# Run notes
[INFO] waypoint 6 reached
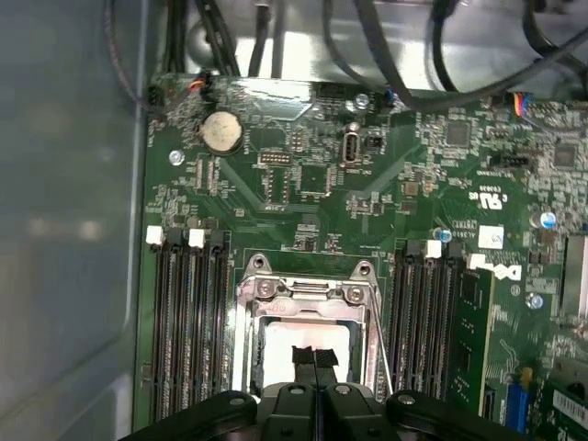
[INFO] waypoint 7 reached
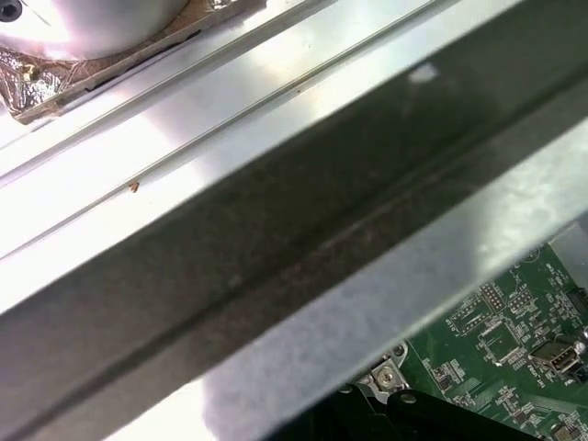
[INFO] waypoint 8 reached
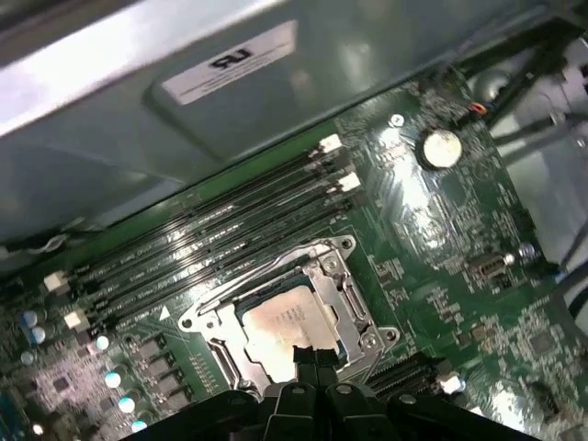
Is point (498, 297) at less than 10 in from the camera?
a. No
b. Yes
b. Yes
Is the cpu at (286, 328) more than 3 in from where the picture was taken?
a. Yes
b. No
a. Yes
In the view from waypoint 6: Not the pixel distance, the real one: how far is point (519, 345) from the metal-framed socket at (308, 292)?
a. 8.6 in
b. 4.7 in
b. 4.7 in
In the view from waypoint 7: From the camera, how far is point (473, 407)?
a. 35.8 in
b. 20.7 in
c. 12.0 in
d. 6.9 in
d. 6.9 in
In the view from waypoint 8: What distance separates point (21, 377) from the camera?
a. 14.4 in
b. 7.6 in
b. 7.6 in
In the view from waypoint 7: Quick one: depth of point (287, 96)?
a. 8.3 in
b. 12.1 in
a. 8.3 in
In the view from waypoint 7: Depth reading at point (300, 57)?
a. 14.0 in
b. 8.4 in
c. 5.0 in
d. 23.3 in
b. 8.4 in
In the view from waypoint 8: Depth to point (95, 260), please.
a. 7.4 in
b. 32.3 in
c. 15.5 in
a. 7.4 in
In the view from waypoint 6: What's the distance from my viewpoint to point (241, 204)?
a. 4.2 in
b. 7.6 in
b. 7.6 in
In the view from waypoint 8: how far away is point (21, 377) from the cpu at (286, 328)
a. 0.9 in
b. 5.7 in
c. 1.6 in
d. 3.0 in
b. 5.7 in
